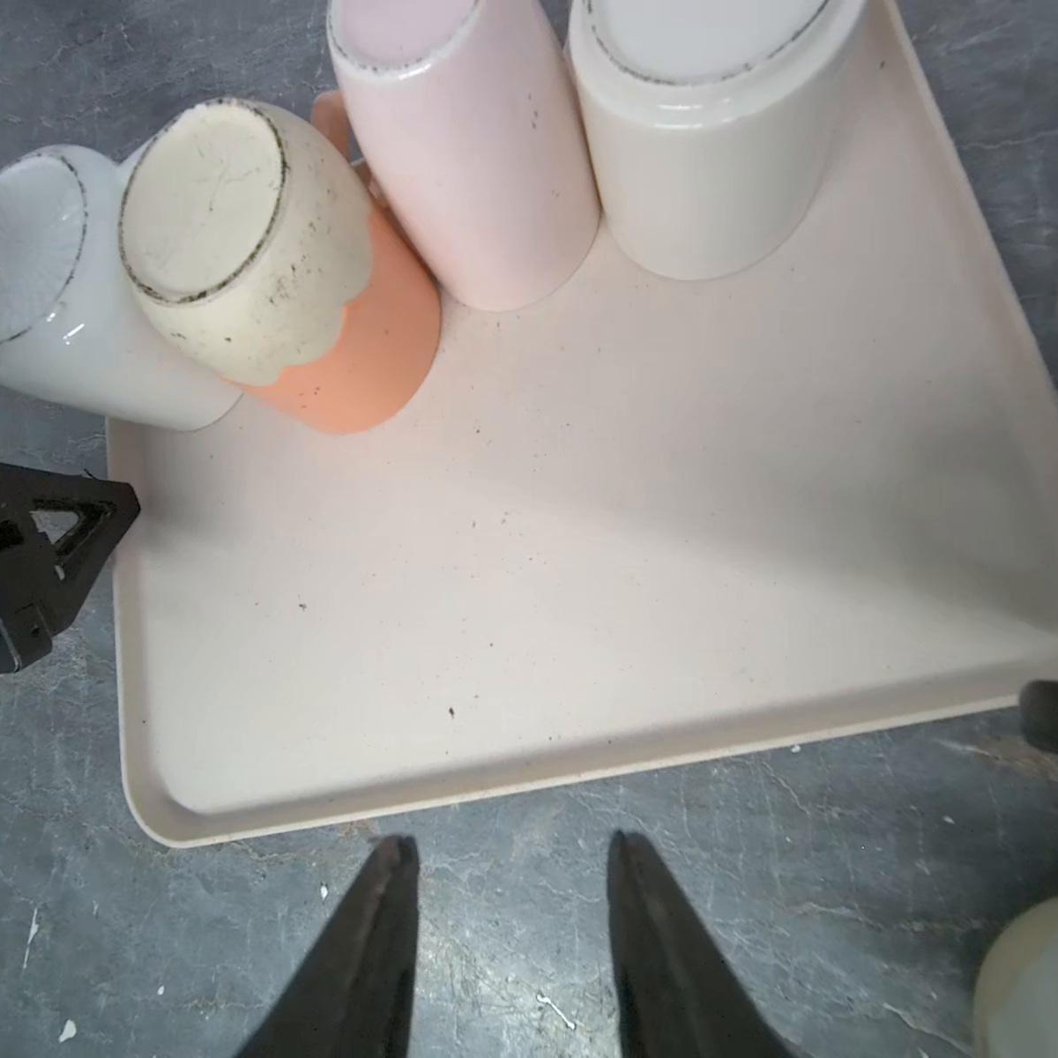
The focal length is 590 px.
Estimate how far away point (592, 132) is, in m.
0.19
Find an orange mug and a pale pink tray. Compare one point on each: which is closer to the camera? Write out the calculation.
Orange mug: at (279, 280), depth ≈ 18.5 cm
Pale pink tray: at (726, 516), depth ≈ 22.0 cm
Depths: 18.5 < 22.0
Closer to the camera: orange mug
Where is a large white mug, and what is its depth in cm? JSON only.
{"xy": [709, 85], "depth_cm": 16.0}
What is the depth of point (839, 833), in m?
0.20
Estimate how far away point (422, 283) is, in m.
0.24
